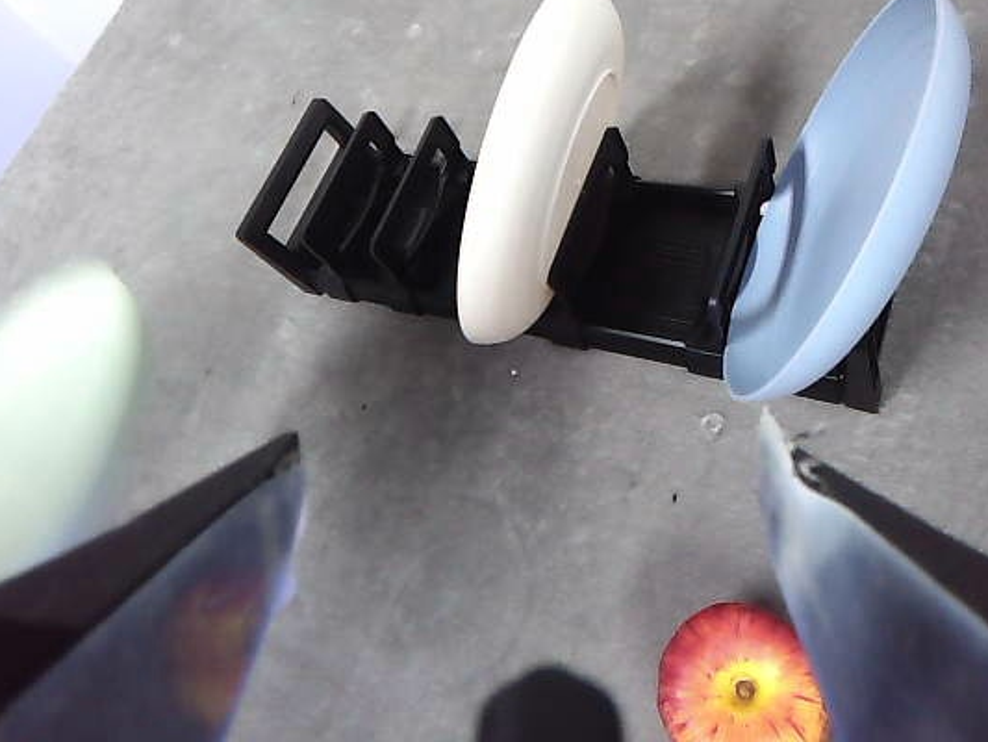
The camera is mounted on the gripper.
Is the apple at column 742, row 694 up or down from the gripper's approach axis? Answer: It's down.
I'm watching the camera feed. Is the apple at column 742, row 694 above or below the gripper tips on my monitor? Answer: The apple at column 742, row 694 appears below the gripper tips in the image.
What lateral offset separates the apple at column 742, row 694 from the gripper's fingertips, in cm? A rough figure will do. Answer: I'd say 8 cm right.
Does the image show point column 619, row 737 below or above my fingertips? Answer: Point column 619, row 737 appears below the fingertips in the image.
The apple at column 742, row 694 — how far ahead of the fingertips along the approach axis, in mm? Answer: 137 mm.
